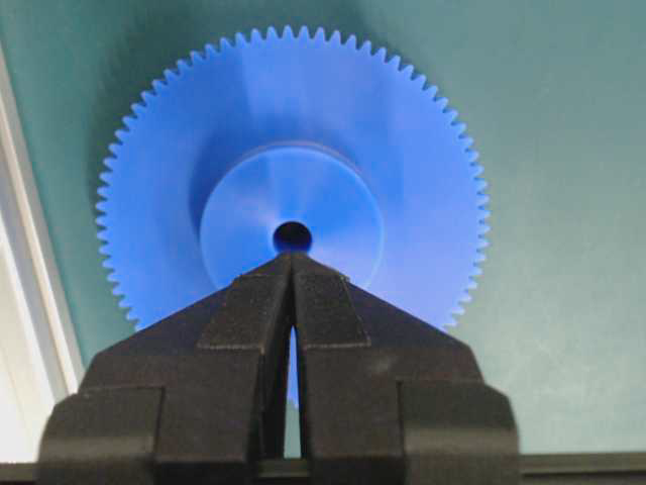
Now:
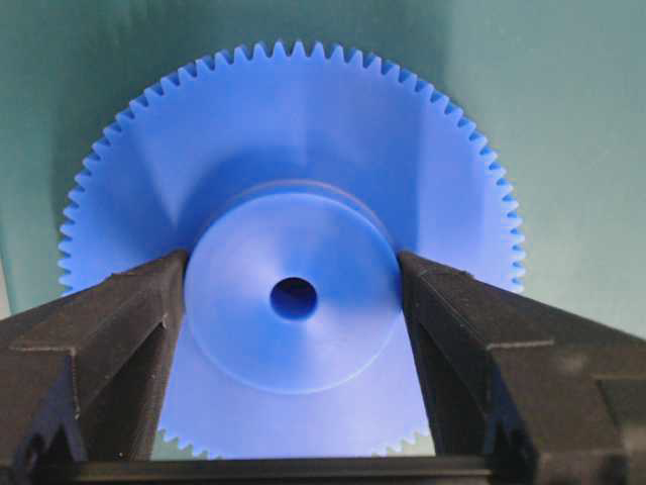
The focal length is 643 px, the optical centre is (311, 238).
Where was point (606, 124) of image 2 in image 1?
[537, 63]
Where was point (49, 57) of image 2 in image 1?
[75, 67]
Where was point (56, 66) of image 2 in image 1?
[80, 74]
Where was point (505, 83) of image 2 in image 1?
[443, 39]
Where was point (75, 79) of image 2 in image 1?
[96, 83]
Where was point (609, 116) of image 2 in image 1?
[538, 56]
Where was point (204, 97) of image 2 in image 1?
[196, 75]
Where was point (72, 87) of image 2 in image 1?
[94, 90]
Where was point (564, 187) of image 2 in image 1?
[513, 122]
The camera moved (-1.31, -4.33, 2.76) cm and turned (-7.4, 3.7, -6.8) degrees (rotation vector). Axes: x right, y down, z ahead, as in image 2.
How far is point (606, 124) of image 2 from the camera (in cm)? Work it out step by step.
In image 1: (537, 63)
Lens distortion: small
Without the rotation = (537, 63) rotated by (7.4, -3.7, 6.8) degrees = (524, 2)
Shift in y = 2 - 124 = -122 px
Pixels from centre = 2 - 238 = -236 px
Depth = (focal length * move down - pixels from centre * move ahead) / shift = (643 * (-4.33) - (-236) * 2.76) / (-122) = (-2784.19 - (-651.36)) / (-122) = -2132.83 / (-122) = 17.5 cm
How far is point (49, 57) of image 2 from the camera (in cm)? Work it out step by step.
In image 1: (75, 67)
Lens distortion: small
Without the rotation = (75, 67) rotated by (7.4, -3.7, 6.8) degrees = (43, -63)
Shift in y = -63 - 57 = -120 px
Pixels from centre = -63 - 238 = -301 px
Depth = (focal length * move down - pixels from centre * move ahead) / shift = (643 * (-4.33) - (-301) * 2.76) / (-120) = (-2784.19 - (-830.76)) / (-120) = -1953.43 / (-120) = 16.3 cm
